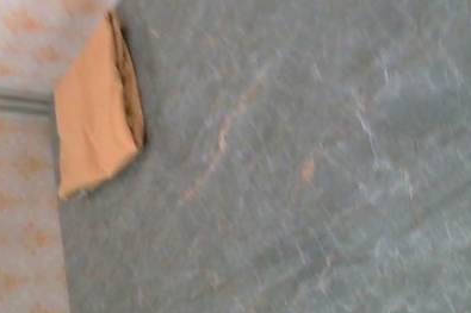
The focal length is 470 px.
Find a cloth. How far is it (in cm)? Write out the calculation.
Position in the image: (97, 98)
Edge pixels: (96, 30), (102, 181)
Size in the image = √((102 − 96)² + (181 − 30)²) = 151 px
Physical size ≈ 20.5 cm
Depth = focal length × physical size ÷ size in the image = 470 × 20.5 ÷ 151 = 63.8 cm
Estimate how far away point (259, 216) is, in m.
0.422
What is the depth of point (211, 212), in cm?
47.6
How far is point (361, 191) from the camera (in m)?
0.338
